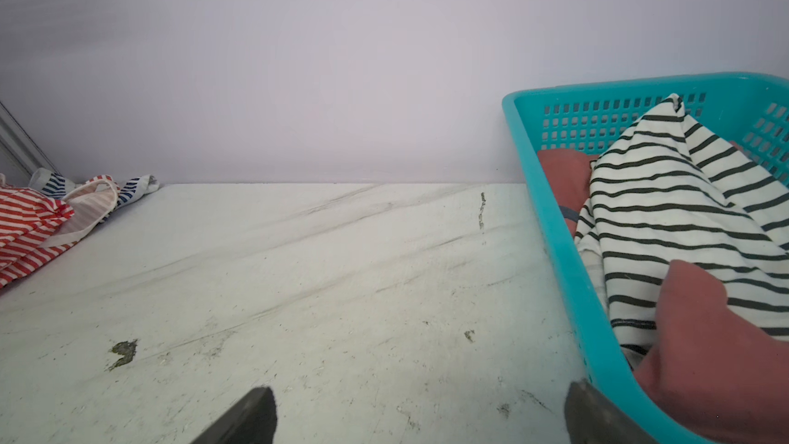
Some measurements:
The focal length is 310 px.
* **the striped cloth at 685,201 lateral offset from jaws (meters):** 0.230 to the right
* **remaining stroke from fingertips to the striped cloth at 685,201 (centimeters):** 18.6
